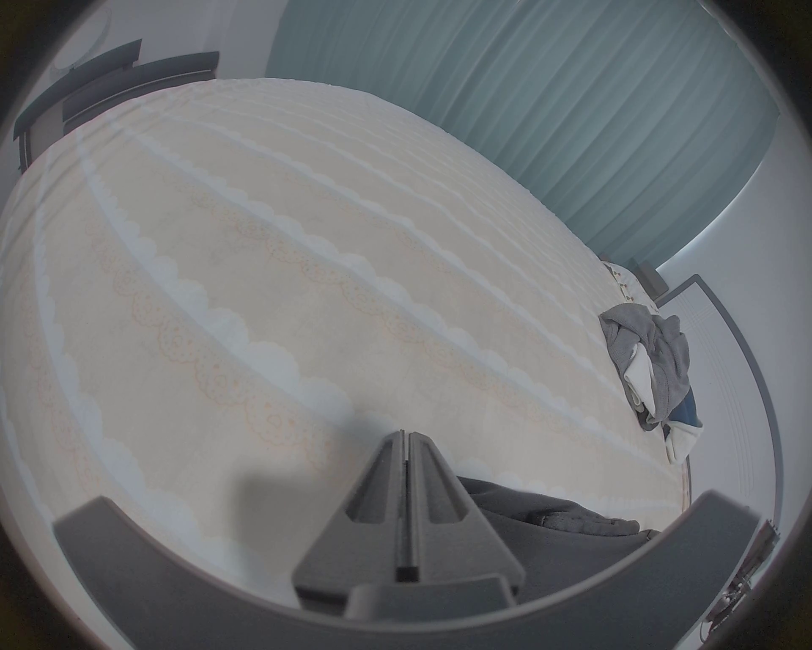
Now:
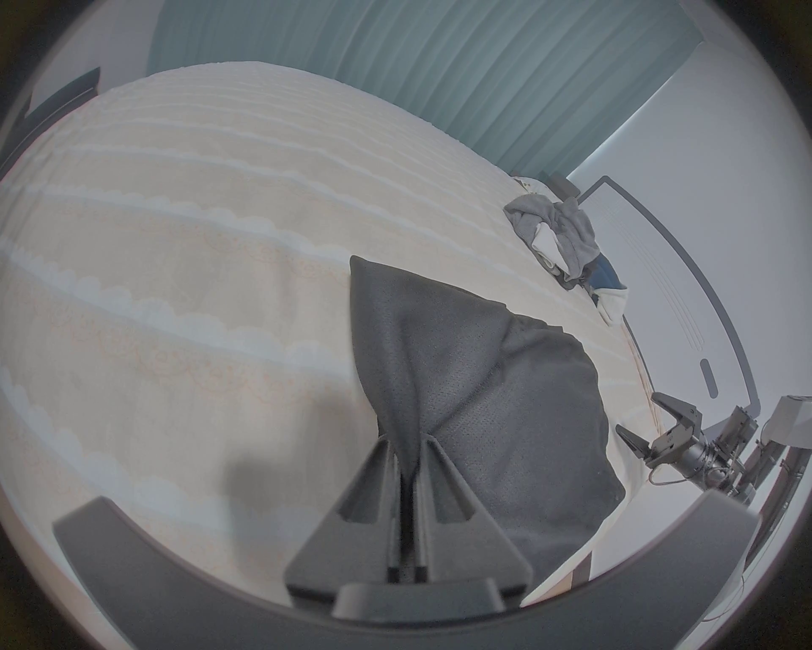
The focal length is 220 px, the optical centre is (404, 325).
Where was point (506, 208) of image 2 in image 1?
[603, 317]
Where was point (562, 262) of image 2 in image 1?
[651, 401]
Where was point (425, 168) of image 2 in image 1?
[525, 257]
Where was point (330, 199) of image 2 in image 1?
[398, 314]
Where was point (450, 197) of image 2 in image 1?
[550, 306]
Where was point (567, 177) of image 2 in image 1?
[657, 268]
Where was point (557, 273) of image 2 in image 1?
[641, 410]
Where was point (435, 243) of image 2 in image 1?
[525, 401]
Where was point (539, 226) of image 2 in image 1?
[636, 349]
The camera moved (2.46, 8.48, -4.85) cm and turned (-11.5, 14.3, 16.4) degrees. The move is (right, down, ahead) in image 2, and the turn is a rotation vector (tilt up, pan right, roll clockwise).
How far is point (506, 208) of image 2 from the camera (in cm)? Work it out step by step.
Match in image 1: (603, 317)
Lens distortion: too large to triangulate
Depth by eye ~ 43.8 cm
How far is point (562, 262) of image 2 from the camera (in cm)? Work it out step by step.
Match in image 1: (651, 401)
Lens distortion: too large to triangulate
Depth by eye ~ 36.2 cm
